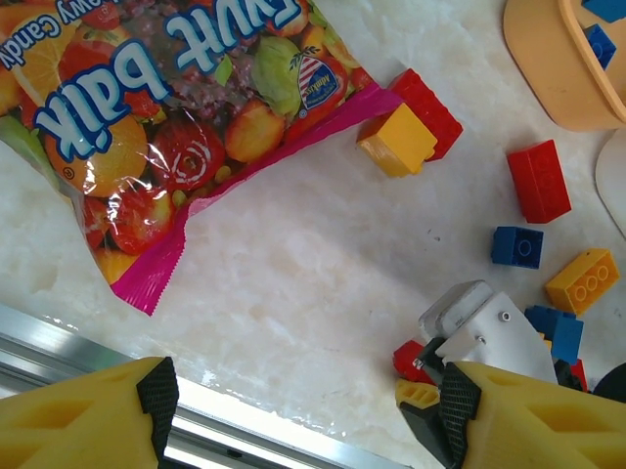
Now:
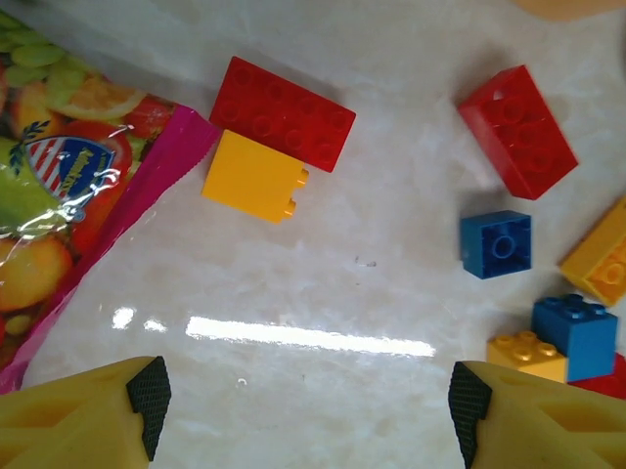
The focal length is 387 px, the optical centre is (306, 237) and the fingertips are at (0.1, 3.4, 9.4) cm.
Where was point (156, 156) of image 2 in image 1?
[354, 102]
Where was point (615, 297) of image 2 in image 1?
[580, 310]
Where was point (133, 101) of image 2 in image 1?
[357, 63]
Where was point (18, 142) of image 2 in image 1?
[300, 52]
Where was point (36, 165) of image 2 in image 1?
[301, 70]
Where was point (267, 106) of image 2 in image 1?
[423, 101]
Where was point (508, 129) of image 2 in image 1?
[539, 173]
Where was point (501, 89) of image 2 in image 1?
[539, 148]
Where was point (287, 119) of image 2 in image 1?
[431, 113]
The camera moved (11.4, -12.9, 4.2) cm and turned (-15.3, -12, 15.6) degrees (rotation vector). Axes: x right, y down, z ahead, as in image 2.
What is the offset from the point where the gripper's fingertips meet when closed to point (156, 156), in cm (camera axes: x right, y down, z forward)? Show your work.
Match in image 1: (354, 102)
Lens distortion: small
With the camera's turn undone = (354, 102) rotated by (15.3, 12, -15.6) degrees = (391, -60)
Shift in x = 391 - 156 = 235 px
Pixels from centre = 391 - 306 = 85 px
Depth = (focal length * move right - pixels from centre * move ahead) / shift = (387 * 11.4 - 85 * 4.2) / 235 = (4411.8 - 357) / 235 = 4054.8 / 235 = 17.3 cm
Right of the camera = (x - centre x) * depth / focal length = (156 - 306) * 17.3 / 387 = -6.7 cm
Down from the camera = (y - centre y) * depth / focal length = (156 - 237) * 17.3 / 387 = -3.6 cm
From the fingertips = (right, down, depth) - fingertips = (-6.7, -3.6, 17.3) - (0.1, 3.4, 9.4) = (-6.8, -7.0, 7.9) cm
Between the fingers? no
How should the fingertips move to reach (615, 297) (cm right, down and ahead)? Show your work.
Match in image 1: (580, 310)
Lens distortion: small
With the camera's turn undone = (580, 310) rotated by (15.3, 12, -15.6) degrees = (727, 105)
Shift in y = 105 - 297 = -192 px
Pixels from centre = 105 - 237 = -132 px
Depth = (focal length * move down - pixels from centre * move ahead) / shift = (387 * (-12.9) - (-132) * 4.2) / (-192) = (-4992.3 - (-554.4)) / (-192) = -4437.9 / (-192) = 23.1 cm
Right of the camera ~ 18.8 cm
Down from the camera ~ 3.6 cm
From the fingertips = (right, down, depth) - fingertips = (18.8, 3.6, 23.1) - (0.1, 3.4, 9.4) = (18.7, 0.2, 13.7) cm
Between the fingers? no
